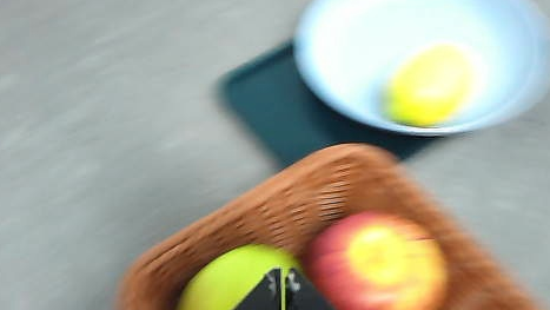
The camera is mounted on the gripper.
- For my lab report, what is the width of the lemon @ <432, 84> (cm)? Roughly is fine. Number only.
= 8
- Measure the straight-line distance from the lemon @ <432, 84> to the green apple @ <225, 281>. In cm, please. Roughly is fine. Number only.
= 23
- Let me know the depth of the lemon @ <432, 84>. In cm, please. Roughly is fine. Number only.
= 41
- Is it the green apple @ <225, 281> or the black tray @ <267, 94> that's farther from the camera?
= black tray
